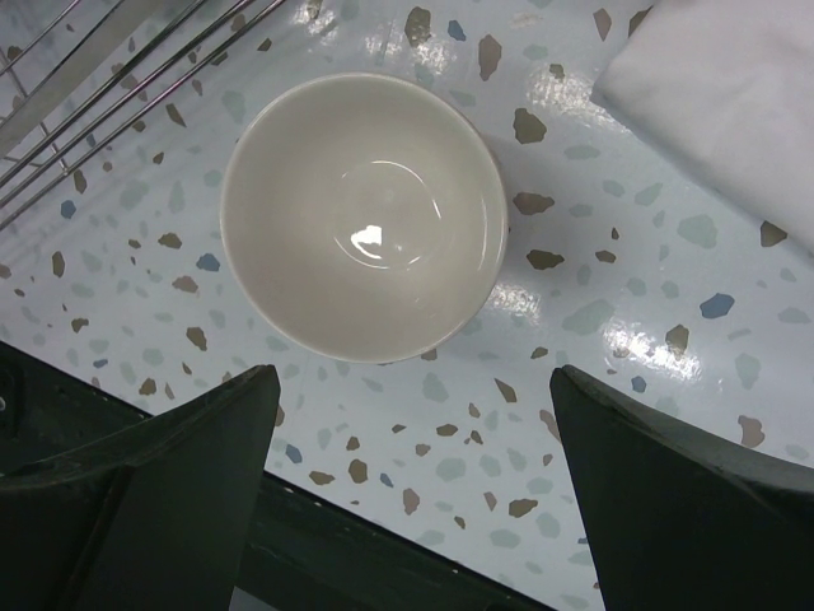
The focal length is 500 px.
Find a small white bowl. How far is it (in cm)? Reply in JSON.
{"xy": [363, 204], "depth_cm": 25.5}
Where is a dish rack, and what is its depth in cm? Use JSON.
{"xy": [89, 105], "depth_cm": 32.6}
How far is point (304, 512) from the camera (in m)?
0.364
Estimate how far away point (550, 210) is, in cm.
26.4
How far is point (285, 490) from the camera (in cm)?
36.6
